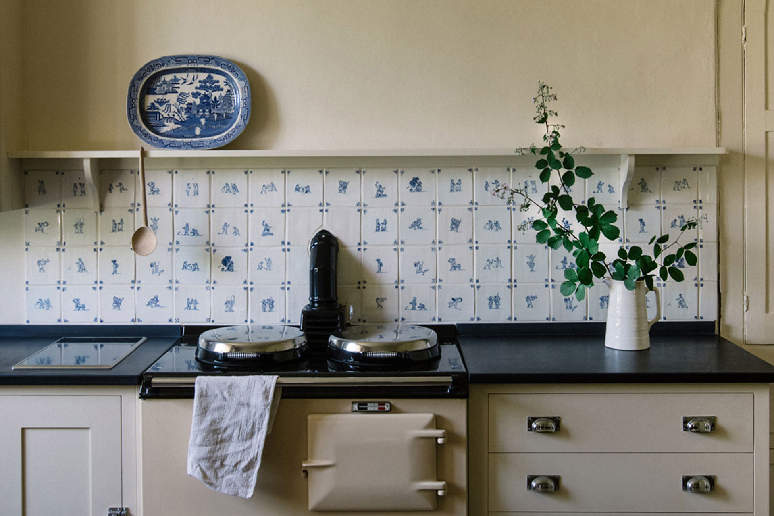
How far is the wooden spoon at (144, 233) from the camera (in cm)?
213.9
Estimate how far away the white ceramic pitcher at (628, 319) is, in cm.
196.3
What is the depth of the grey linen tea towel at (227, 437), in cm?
165.0
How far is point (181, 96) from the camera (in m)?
2.139
